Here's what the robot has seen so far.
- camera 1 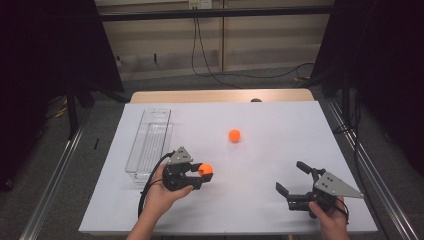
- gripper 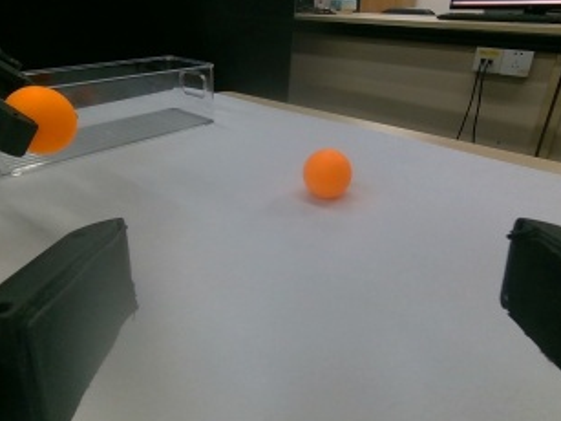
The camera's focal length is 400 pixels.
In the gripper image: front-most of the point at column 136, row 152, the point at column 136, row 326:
point at column 136, row 326
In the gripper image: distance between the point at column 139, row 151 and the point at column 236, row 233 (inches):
7.8
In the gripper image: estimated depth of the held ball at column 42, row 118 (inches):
8.7
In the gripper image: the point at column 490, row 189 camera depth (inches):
13.5
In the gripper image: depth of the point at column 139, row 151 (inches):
16.6
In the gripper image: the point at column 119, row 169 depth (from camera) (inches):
14.9
